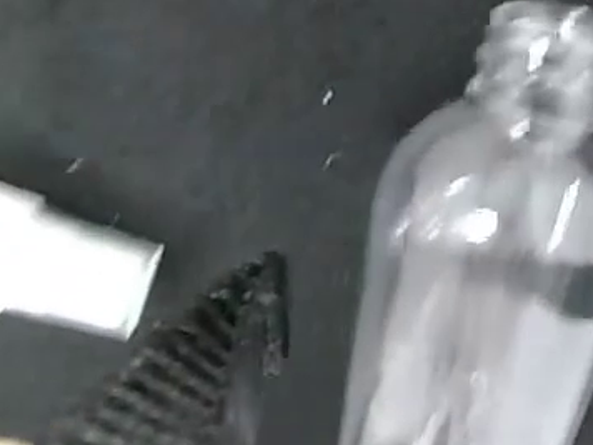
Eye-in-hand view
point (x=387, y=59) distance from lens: 13.0 centimetres
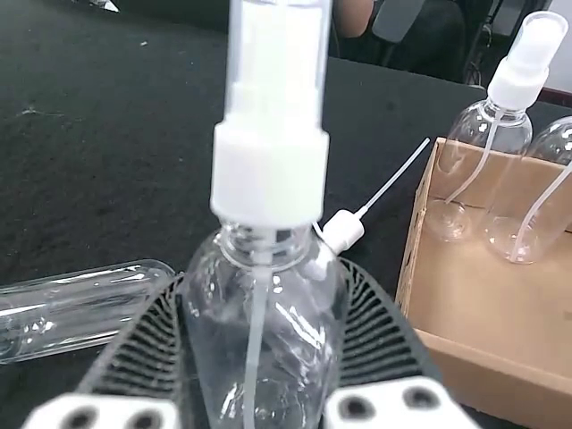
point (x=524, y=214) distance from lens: 29.8 centimetres
